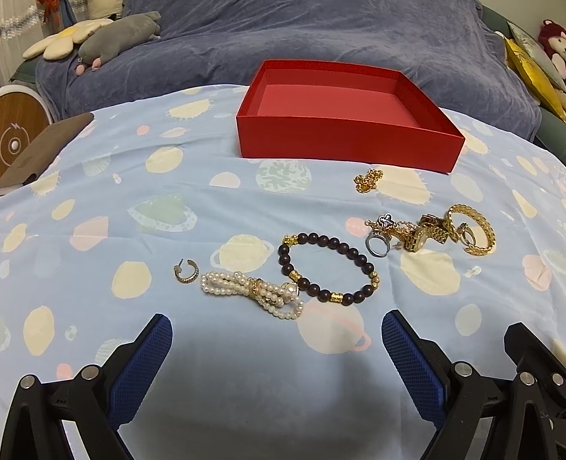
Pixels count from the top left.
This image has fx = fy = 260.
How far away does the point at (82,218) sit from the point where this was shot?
21.0 cm.
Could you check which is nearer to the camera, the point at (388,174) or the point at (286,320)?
The point at (286,320).
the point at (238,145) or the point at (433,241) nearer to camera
The point at (433,241).
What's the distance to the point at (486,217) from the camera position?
21.9 cm.
